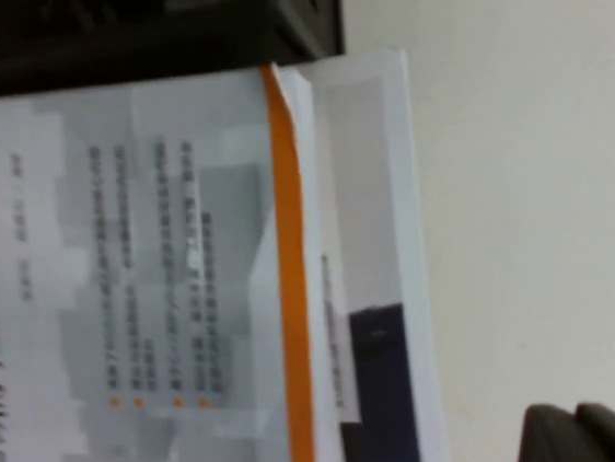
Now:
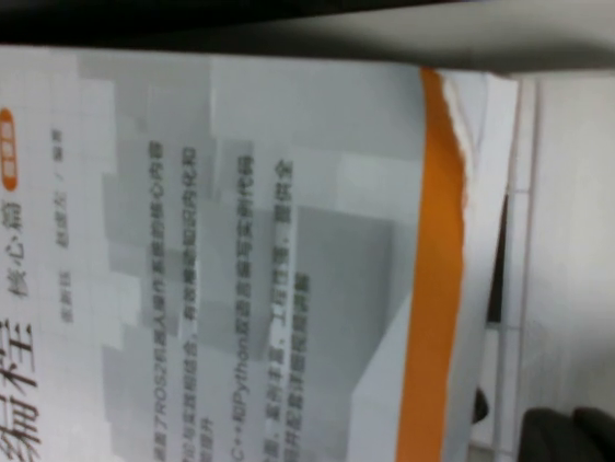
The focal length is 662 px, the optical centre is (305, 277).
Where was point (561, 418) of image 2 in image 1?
on the gripper
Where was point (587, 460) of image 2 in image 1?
on the gripper
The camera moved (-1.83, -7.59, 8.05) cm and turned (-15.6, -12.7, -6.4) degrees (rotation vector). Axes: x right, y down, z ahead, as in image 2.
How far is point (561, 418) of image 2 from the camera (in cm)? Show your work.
In image 1: it moves with the camera, so can't triangulate
Depth by eye ≈ 10.9 cm
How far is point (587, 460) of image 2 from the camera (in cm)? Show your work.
In image 1: it moves with the camera, so can't triangulate
Depth by eye ≈ 9.4 cm
